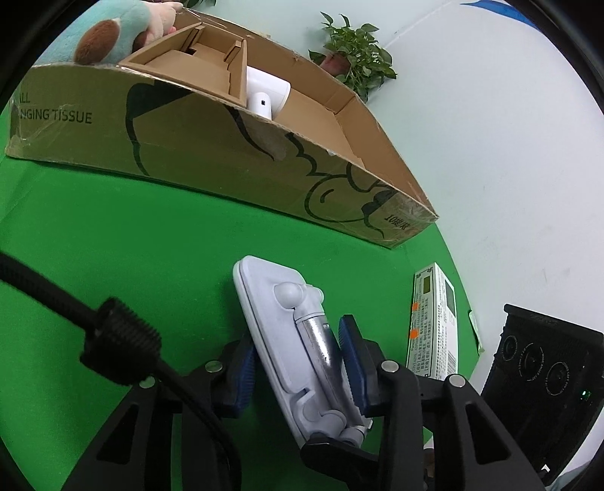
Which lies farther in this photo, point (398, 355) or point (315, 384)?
point (398, 355)

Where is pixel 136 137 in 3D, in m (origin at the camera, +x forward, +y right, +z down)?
(0.089, -0.088, -0.066)

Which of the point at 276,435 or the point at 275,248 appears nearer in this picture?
the point at 276,435

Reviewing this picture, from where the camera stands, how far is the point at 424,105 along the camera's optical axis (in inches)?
27.41

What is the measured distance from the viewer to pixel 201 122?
9.6 centimetres

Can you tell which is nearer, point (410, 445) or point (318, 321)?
point (410, 445)

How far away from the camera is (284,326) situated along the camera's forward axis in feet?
0.331

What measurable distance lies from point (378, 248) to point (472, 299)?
50.6 centimetres

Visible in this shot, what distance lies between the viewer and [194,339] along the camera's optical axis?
0.325 ft

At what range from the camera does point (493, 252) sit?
49.5 centimetres

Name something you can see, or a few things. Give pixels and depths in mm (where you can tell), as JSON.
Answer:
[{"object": "paper carton", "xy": [434, 321]}, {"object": "white roll", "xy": [264, 97]}, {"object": "phone stand", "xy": [286, 332], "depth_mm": 100}, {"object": "box", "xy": [226, 151]}, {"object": "green bench", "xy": [131, 246], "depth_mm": 96}]

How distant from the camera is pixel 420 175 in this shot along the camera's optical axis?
2.370 feet

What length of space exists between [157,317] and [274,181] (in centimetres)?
10.6

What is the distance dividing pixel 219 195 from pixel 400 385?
0.483 ft

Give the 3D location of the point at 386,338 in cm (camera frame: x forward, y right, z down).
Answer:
(19.2, 7.6, 7.0)

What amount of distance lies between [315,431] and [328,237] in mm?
156

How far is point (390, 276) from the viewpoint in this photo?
24.5cm

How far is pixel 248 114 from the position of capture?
9.9 cm
